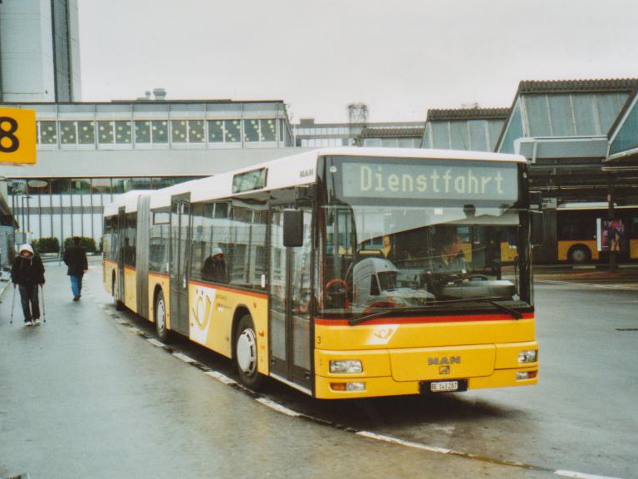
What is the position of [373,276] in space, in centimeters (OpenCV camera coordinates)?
(51, 34, 725)

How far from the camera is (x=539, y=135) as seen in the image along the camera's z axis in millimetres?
27499

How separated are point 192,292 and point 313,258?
5020mm

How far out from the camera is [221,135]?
61642mm

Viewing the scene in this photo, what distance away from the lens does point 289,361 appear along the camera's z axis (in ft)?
26.4

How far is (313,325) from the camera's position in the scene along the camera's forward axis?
7.40 m

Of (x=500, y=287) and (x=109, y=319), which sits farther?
(x=109, y=319)

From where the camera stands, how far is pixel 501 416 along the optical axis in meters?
7.97

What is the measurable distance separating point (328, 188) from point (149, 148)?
5648 centimetres

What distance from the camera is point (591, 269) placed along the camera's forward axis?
36411 mm

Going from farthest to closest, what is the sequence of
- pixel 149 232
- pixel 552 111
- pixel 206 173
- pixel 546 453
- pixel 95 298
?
pixel 206 173 > pixel 552 111 > pixel 95 298 > pixel 149 232 > pixel 546 453

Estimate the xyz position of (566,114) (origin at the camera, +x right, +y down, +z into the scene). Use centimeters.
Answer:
(886, -448, 2795)

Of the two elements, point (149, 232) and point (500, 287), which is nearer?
point (500, 287)

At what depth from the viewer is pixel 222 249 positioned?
1047cm

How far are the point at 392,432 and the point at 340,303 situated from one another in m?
1.31

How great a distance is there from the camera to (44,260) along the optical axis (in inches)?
2174

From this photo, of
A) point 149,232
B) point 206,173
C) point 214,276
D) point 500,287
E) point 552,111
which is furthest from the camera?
point 206,173

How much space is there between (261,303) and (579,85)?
2273cm

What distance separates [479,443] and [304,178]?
117 inches

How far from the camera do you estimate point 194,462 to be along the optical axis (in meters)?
6.33

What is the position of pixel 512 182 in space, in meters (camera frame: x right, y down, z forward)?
(1.96, -0.57, 7.86)

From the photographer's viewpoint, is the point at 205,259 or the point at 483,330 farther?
the point at 205,259

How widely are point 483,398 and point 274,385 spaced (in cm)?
255
